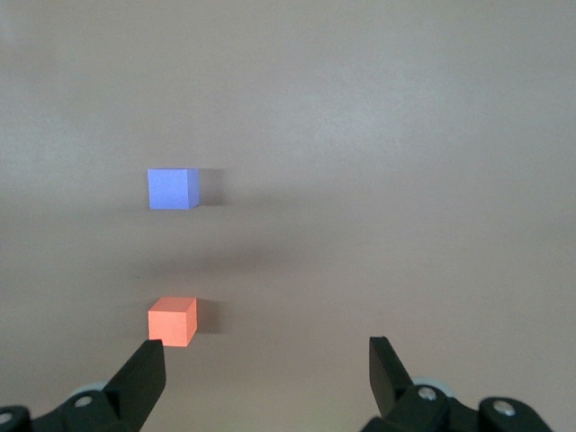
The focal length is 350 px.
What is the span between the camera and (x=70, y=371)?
0.652 meters

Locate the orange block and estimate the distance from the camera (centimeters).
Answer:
(172, 321), 56.0 centimeters

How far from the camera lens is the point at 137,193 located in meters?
0.585

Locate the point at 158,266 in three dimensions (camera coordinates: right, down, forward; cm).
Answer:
(-23.0, 8.7, 60.9)

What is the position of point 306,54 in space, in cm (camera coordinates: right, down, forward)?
(2.5, -25.2, 53.7)

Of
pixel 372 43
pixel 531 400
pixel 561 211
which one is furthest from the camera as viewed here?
pixel 531 400

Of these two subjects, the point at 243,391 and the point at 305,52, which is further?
the point at 243,391

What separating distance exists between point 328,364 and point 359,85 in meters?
0.490

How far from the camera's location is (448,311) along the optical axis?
0.615 meters

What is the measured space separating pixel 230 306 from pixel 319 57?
442 millimetres

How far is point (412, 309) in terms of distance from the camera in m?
0.615

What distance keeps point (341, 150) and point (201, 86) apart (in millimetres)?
245

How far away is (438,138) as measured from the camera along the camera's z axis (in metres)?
0.557

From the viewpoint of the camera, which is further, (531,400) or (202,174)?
(531,400)

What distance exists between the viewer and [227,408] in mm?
661

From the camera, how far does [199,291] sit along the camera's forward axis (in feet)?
2.022

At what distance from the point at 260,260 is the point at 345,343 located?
8.55 inches

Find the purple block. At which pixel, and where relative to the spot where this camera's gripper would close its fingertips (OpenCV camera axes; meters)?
(172, 188), offset (-0.165, -0.103, 0.355)

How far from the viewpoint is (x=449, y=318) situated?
2.025 feet
